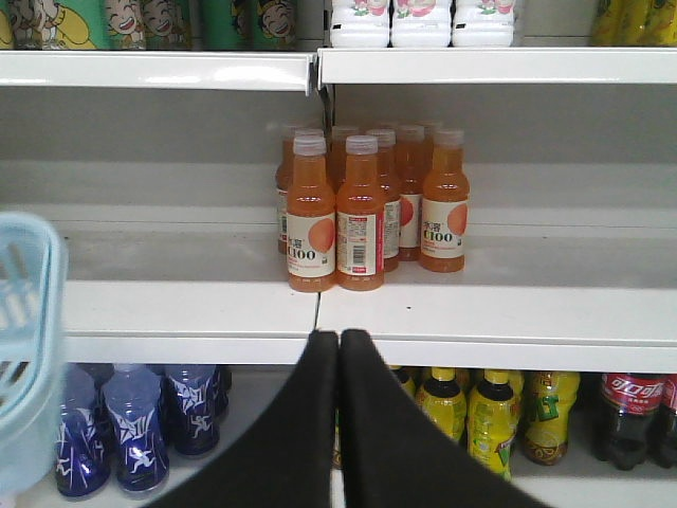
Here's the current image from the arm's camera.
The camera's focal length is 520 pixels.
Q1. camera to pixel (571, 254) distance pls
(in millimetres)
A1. 803 millimeters

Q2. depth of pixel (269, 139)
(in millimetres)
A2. 855 millimeters

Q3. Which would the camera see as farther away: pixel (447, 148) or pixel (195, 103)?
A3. pixel (195, 103)

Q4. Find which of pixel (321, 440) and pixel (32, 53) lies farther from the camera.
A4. pixel (32, 53)

